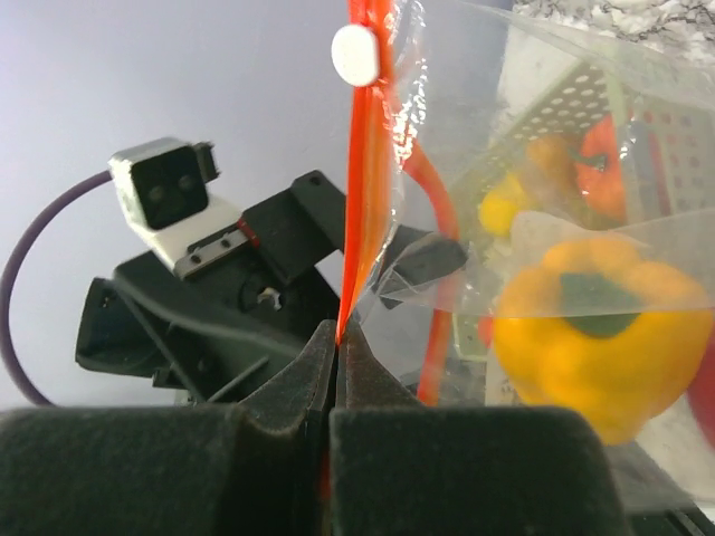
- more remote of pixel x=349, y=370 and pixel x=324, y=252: pixel x=324, y=252
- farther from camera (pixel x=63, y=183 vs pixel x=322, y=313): pixel x=63, y=183
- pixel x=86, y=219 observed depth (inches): 24
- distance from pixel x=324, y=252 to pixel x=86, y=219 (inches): 20
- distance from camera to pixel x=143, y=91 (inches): 22
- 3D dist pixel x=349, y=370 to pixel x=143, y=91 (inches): 23
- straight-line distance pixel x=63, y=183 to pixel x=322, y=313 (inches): 21
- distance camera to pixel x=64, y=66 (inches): 21
